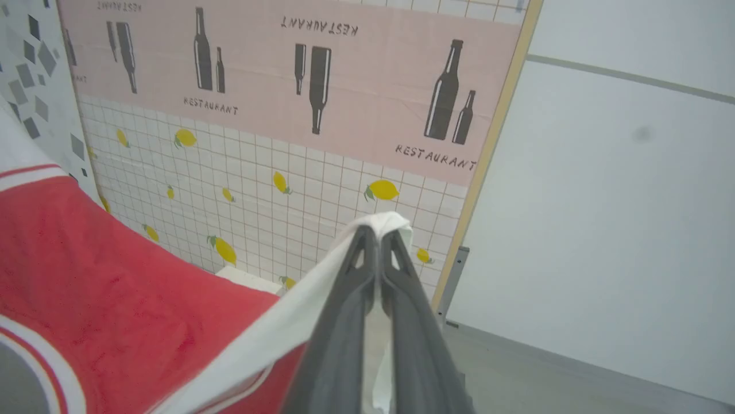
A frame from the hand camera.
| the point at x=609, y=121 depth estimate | 640 millimeters. |
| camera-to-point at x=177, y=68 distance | 740 millimeters. |
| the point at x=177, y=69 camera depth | 742 millimeters. |
